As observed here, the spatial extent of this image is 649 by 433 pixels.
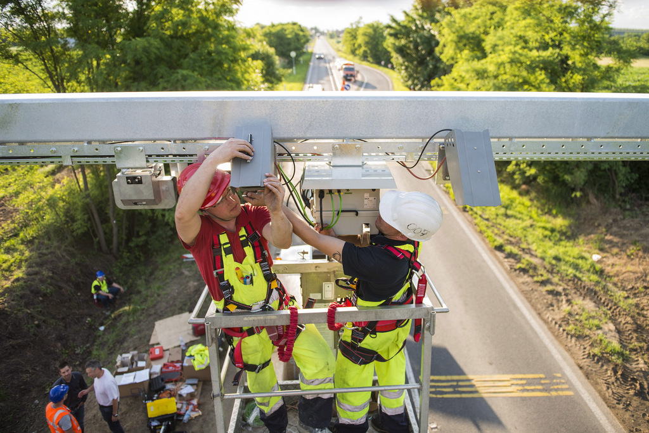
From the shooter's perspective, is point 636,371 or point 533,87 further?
point 533,87

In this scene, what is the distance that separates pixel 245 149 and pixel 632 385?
30.9 feet

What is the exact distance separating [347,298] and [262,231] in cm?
151

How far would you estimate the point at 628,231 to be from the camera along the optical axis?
12633 millimetres

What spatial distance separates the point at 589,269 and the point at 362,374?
34.9 ft

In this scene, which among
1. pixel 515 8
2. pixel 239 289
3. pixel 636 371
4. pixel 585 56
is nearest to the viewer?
pixel 239 289

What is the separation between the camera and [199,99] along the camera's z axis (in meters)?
3.41

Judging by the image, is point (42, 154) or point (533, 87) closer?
point (42, 154)

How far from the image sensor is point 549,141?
12.3 feet

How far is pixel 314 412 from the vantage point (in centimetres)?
392

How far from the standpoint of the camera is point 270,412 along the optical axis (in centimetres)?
397

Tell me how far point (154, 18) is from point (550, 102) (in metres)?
11.9

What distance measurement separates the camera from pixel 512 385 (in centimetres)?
822

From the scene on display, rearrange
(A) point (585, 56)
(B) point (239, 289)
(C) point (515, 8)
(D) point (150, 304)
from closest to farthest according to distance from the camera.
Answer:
(B) point (239, 289) < (D) point (150, 304) < (A) point (585, 56) < (C) point (515, 8)

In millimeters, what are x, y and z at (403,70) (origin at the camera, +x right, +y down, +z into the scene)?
(6457, -11929, 32469)

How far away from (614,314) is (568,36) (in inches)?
385

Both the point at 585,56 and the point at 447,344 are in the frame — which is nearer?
the point at 447,344

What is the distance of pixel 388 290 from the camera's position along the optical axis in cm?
362

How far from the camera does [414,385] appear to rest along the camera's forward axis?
3.88 meters

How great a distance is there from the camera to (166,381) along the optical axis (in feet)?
26.8

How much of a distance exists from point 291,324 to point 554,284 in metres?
10.3

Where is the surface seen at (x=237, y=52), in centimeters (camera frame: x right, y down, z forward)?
(-298, -559, 1355)

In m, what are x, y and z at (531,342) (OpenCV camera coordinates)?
(4.86, 2.95, 9.32)
